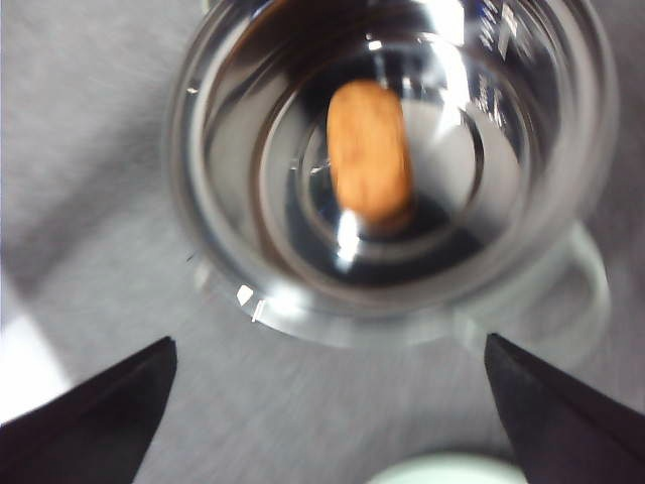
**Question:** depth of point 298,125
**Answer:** ~13.2 inches

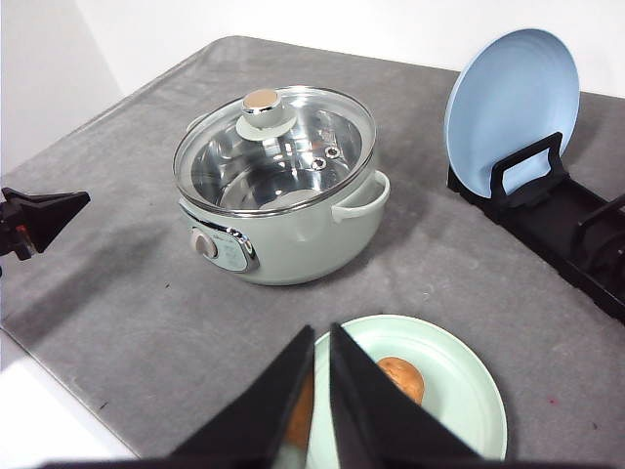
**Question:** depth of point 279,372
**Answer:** ~3.7 inches

